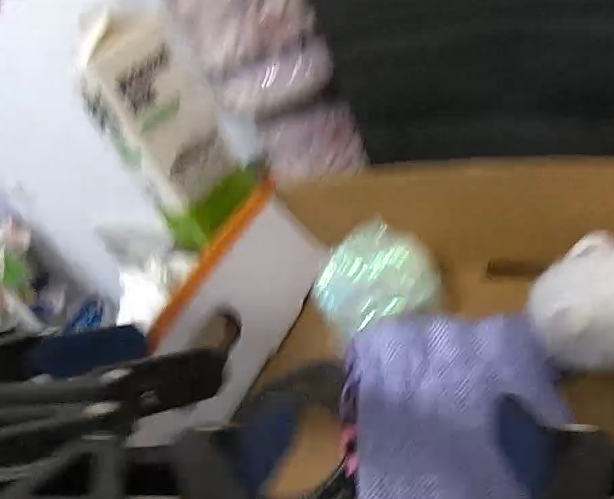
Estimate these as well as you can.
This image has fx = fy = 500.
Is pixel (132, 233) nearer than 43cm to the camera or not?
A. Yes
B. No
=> B. No
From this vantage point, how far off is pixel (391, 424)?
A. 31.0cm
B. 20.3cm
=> B. 20.3cm
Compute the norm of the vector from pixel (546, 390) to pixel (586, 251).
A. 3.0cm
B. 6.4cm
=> B. 6.4cm
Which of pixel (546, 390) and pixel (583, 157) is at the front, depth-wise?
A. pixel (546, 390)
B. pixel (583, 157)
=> A. pixel (546, 390)
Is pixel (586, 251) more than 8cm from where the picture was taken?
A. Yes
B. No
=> A. Yes
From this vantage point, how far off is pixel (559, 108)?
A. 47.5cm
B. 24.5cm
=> B. 24.5cm
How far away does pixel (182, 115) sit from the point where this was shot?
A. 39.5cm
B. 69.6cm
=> A. 39.5cm
